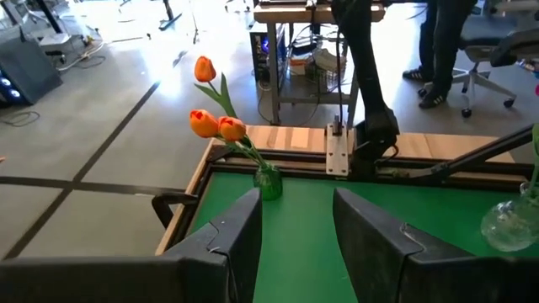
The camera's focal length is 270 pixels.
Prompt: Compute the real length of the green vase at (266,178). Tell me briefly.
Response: The longest measurement of the green vase at (266,178) is around 8.6 centimetres.

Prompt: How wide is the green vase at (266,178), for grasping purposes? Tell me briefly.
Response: Width-wise, the green vase at (266,178) comes in at 6.1 centimetres.

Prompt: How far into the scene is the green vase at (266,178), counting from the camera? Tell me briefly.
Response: Relative to the camera, the green vase at (266,178) sits at a depth of 58.0 centimetres.

